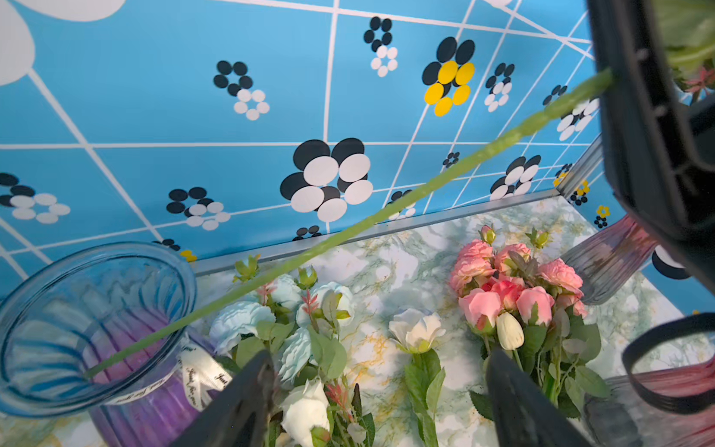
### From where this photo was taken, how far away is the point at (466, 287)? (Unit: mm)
Approx. 499 mm

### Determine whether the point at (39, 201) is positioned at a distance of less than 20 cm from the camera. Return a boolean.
False

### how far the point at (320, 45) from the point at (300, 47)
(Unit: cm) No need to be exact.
Approx. 2 cm

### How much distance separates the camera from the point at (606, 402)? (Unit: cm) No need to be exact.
Approx. 40 cm

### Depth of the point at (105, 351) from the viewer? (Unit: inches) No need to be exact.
Approx. 8 in

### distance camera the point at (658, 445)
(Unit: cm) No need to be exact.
Approx. 35 cm

